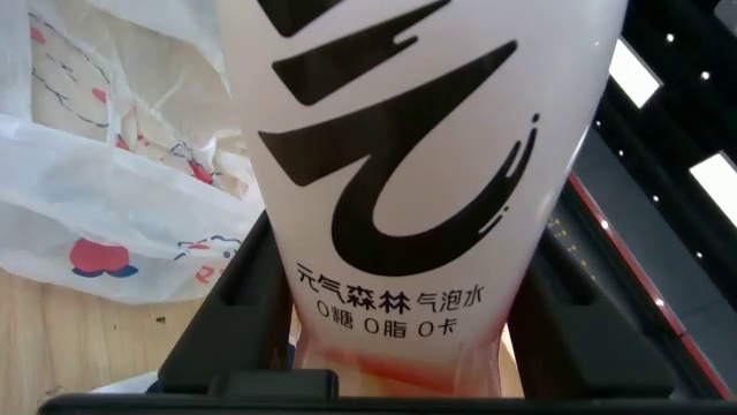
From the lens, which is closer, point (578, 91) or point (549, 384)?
point (578, 91)

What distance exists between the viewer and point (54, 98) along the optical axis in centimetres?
24.4

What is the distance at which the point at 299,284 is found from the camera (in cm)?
8.3

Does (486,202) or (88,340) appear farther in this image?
(88,340)

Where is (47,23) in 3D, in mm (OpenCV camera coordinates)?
(-224, -130, 268)

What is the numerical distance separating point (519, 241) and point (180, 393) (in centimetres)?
6.5

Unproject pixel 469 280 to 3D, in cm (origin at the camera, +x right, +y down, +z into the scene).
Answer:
(1.9, 1.4, 7.2)

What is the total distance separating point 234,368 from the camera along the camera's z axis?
0.219 ft

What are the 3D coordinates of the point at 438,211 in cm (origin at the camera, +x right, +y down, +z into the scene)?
(1.1, 0.1, 6.2)

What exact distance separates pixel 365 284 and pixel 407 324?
0.014m

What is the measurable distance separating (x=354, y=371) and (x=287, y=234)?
4.1 cm

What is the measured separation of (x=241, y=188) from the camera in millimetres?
373

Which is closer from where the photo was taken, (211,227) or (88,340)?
(88,340)

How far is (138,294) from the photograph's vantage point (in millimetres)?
204

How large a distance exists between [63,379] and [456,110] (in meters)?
0.206

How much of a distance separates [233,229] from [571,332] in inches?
7.76

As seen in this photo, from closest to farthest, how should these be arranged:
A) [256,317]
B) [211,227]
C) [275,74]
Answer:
[275,74] → [256,317] → [211,227]

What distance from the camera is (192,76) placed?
38.5 centimetres

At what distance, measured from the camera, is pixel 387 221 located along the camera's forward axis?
0.209 ft

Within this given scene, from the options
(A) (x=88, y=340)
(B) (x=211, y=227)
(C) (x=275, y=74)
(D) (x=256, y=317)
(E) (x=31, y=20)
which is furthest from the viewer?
(E) (x=31, y=20)

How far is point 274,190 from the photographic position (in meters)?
0.069

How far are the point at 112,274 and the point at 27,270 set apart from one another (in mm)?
33

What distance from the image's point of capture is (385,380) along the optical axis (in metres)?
0.092
